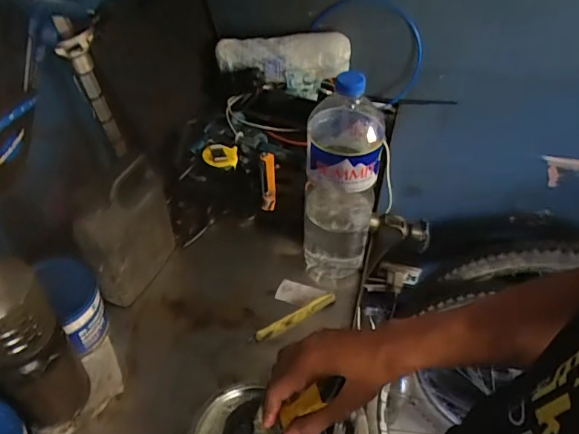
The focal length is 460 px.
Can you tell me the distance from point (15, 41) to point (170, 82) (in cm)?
45.1

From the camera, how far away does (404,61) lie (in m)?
1.019

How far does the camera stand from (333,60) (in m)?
0.847

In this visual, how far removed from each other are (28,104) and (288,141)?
40.3 cm

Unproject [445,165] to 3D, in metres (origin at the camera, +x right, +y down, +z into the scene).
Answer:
(0.347, -0.115, 1.027)

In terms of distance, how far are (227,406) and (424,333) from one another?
0.811ft

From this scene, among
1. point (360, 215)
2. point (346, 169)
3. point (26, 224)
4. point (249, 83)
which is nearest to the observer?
point (346, 169)

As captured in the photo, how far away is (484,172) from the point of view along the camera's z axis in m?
1.013

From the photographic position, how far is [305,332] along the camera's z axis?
628 millimetres

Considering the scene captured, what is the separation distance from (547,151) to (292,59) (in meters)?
0.542

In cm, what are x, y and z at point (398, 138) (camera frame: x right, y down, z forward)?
(23.2, -16.6, 97.8)

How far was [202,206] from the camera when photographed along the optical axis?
753mm

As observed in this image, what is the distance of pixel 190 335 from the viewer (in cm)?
62.8

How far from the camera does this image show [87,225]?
525 millimetres

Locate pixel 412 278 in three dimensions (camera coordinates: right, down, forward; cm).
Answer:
(36.1, 18.0, 135.7)

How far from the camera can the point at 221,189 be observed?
0.747 m

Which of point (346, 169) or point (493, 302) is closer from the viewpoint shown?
point (493, 302)

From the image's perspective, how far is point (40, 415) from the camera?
502 millimetres

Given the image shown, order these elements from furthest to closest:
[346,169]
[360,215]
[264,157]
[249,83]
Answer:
[249,83], [264,157], [360,215], [346,169]

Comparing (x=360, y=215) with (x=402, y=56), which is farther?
(x=402, y=56)

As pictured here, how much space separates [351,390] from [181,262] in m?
0.351

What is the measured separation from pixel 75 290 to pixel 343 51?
0.608 metres

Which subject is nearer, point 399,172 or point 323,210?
point 323,210
